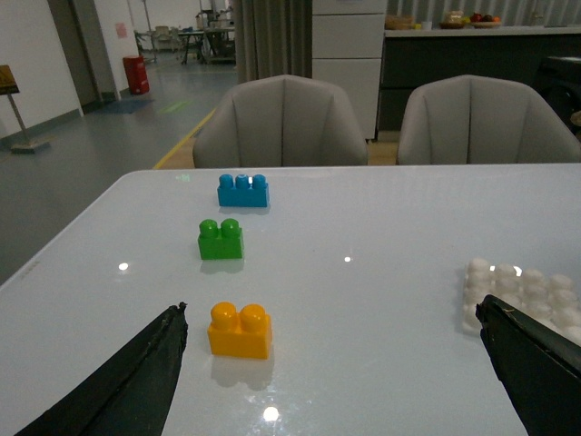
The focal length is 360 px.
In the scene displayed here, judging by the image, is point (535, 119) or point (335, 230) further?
point (535, 119)

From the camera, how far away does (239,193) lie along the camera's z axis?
0.692 metres

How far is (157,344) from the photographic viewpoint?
82 millimetres

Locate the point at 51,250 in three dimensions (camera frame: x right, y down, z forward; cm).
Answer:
(-40.0, 4.5, 60.0)

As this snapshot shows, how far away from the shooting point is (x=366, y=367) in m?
0.384

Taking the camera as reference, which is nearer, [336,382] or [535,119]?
[336,382]

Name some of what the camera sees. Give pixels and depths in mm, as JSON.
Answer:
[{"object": "yellow block", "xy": [240, 331], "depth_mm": 377}]

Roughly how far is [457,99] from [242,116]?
1.987 feet

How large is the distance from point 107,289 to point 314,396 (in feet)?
1.086

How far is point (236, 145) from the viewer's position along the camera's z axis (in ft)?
3.398

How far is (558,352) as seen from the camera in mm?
75

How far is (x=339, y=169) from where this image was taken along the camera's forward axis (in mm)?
868

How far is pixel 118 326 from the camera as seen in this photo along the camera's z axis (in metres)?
0.446

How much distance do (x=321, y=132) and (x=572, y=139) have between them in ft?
2.182

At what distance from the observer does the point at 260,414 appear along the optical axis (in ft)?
1.124

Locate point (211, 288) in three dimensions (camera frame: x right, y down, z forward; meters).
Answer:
(-0.110, 0.090, 0.502)

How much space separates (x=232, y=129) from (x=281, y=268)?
0.607m

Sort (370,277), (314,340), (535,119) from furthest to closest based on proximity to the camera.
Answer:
1. (535,119)
2. (370,277)
3. (314,340)
